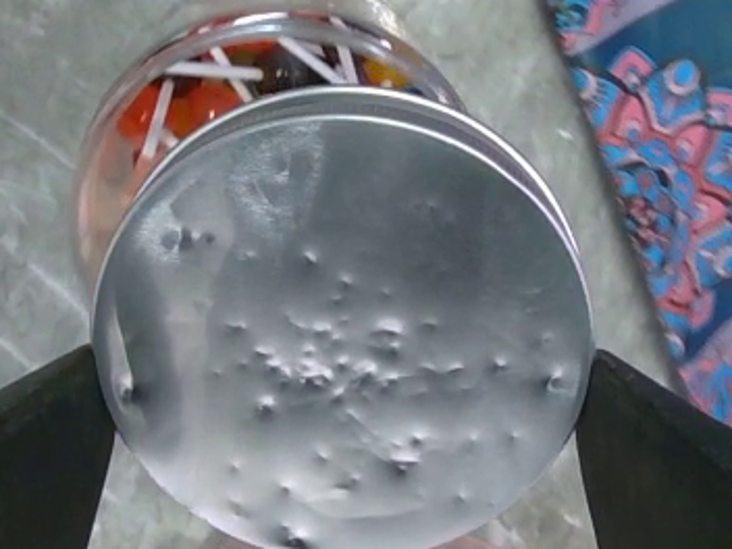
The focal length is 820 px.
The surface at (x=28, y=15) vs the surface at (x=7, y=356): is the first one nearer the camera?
Yes
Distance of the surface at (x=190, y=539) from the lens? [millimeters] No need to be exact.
320
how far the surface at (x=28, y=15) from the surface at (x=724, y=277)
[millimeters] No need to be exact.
237
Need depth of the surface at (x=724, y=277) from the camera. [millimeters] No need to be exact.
281
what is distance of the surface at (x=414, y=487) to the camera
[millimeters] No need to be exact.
144
